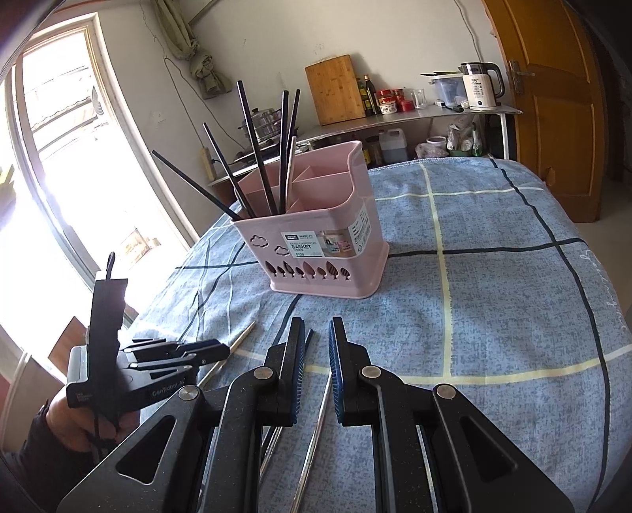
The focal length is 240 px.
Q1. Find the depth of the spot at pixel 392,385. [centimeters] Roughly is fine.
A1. Somewhere near 7 centimeters.

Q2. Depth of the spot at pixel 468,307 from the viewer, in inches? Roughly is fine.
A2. The spot at pixel 468,307 sits about 7 inches away.

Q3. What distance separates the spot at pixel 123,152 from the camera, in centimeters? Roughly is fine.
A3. 101 centimeters, roughly.

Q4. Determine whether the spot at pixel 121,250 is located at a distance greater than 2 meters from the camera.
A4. yes

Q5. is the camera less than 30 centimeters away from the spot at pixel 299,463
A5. yes

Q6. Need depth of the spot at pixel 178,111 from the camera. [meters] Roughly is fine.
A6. Approximately 1.13 meters.

